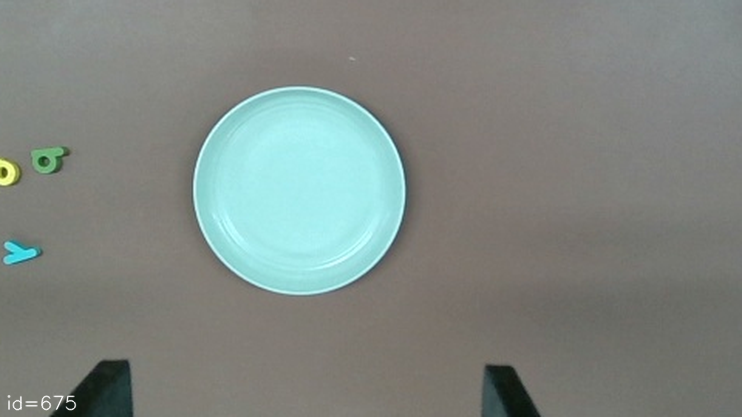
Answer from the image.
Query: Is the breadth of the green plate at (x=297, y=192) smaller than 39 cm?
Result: yep
